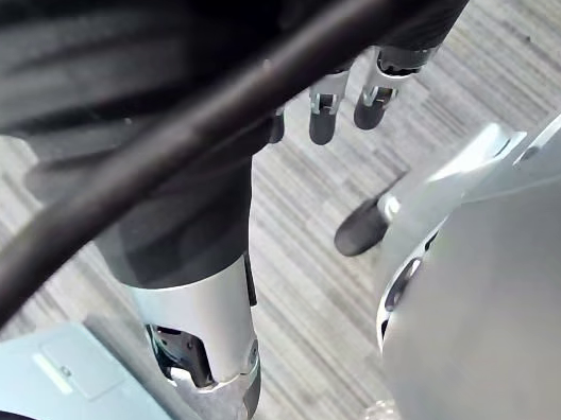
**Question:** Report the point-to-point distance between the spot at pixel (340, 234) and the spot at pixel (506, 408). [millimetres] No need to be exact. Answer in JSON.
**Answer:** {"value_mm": 504}

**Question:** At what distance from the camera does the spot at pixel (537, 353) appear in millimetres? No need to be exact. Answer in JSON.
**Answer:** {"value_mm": 73}

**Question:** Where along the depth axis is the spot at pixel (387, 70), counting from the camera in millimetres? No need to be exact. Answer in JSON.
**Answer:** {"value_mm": 145}

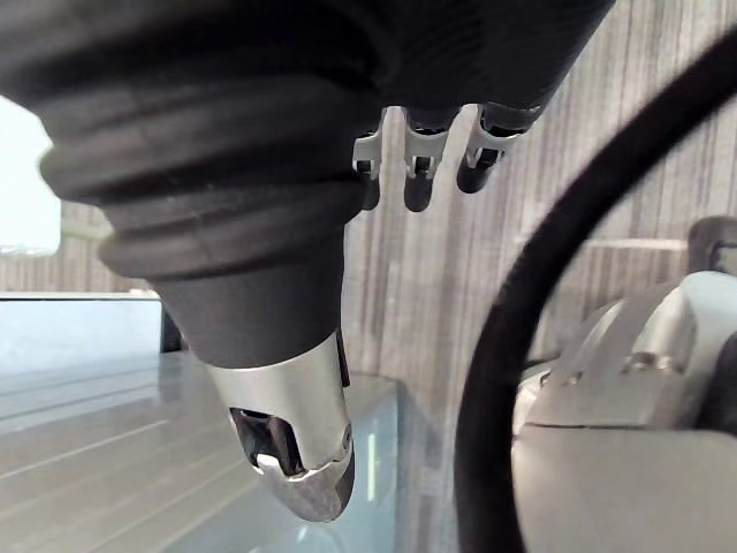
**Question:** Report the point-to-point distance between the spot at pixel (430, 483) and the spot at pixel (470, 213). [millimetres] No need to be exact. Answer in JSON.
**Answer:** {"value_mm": 449}

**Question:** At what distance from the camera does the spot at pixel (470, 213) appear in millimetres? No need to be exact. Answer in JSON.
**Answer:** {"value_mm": 560}

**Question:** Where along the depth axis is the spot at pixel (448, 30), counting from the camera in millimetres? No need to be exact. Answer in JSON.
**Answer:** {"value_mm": 62}

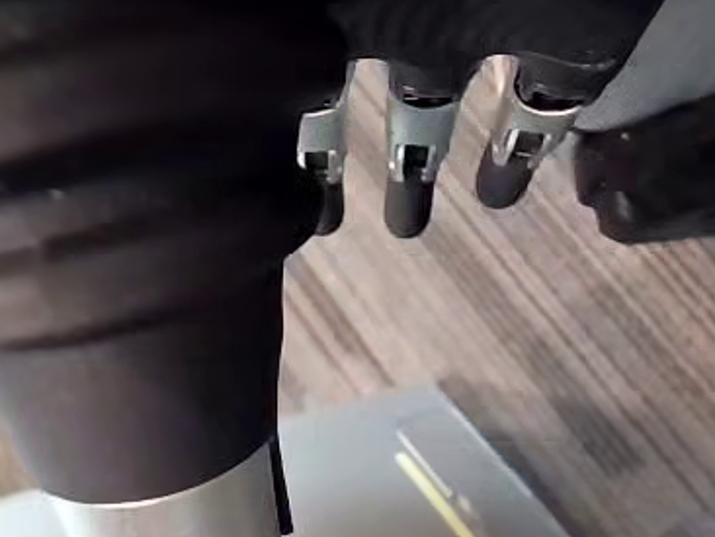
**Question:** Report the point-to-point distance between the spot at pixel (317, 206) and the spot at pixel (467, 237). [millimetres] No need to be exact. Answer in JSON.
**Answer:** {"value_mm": 461}

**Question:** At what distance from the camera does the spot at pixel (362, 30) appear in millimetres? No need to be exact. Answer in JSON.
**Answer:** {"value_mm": 78}

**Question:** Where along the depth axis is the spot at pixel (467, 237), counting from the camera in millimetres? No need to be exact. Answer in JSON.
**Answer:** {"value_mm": 517}

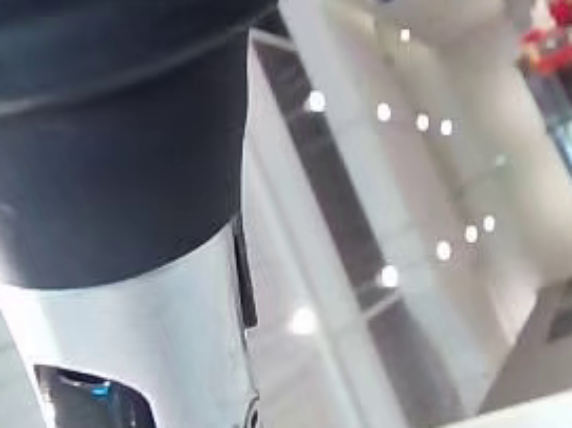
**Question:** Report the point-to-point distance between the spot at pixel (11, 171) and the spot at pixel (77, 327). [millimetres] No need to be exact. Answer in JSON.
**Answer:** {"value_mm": 19}

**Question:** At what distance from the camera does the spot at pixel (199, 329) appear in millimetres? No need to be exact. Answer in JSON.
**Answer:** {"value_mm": 71}

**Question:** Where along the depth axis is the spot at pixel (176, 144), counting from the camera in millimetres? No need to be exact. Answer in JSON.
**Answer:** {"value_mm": 60}

